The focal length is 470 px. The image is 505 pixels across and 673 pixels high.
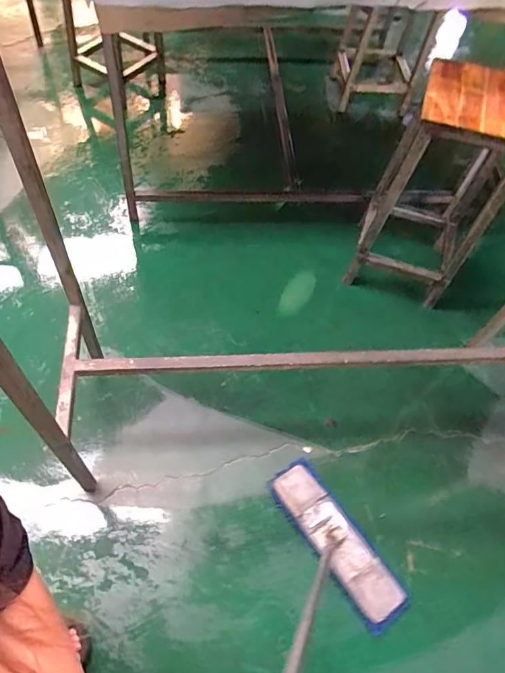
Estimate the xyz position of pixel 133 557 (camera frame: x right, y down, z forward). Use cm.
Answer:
(-30.2, 55.9, 115.0)

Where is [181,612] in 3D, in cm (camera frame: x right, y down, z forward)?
(-17.4, 66.1, 110.0)

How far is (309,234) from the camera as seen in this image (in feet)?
5.839

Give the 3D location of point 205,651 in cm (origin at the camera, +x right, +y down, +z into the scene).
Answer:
(-11.1, 72.6, 106.0)

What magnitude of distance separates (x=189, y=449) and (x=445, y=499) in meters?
0.716

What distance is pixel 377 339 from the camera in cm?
166.9

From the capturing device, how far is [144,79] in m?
2.388

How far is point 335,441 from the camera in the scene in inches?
54.44

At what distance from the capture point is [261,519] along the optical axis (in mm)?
1231

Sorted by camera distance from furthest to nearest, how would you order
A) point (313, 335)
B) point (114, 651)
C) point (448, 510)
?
point (313, 335) > point (448, 510) > point (114, 651)

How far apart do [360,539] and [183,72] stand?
8.092 ft

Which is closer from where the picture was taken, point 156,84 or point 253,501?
point 253,501

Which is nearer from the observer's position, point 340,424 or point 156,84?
point 340,424

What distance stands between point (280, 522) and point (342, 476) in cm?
22.6

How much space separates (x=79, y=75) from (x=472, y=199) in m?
1.824

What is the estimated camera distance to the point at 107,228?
5.798ft

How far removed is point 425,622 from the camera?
3.748ft

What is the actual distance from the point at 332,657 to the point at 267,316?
0.960m

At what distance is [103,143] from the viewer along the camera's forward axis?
6.542 ft

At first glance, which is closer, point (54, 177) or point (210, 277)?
point (210, 277)

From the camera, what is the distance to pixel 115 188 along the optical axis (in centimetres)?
183.7

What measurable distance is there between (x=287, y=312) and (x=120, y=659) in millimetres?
1095

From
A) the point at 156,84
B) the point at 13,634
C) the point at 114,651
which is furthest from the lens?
the point at 156,84
